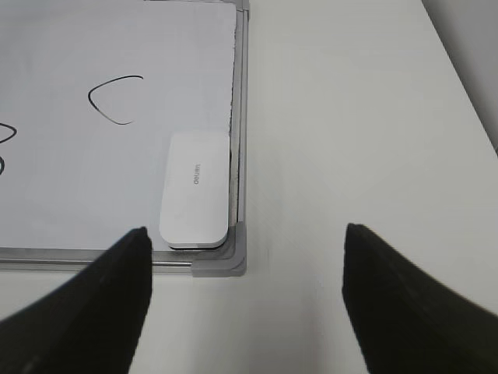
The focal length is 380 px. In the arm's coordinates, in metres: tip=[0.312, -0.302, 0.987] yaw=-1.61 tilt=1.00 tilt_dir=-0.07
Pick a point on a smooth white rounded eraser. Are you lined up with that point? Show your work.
Smooth white rounded eraser: pixel (195, 190)
Going straight down, the gripper lands at: (231, 356)
Gap right in the image ≈ -0.038 m
Gap up in the image ≈ 0.155 m
Image right, in the arm's axes = (cos(yaw), sin(yaw)) = (cos(-1.61), sin(-1.61)) = (-0.039, -0.999)
Image up, in the arm's axes = (-sin(yaw), cos(yaw)) = (0.999, -0.039)
Move = gap right * image right + gap up * image up = -0.038 * (-0.039, -0.999) + 0.155 * (0.999, -0.039) = (0.156, 0.032) m
Goal = tip + move = (0.312, -0.302) + (0.156, 0.032) = (0.468, -0.270) m
Distance to move = sqrt(0.156^2 + 0.032^2) = 0.159 m
Lined up (within 0.02 m)? 0.159 >= 0.02, so no
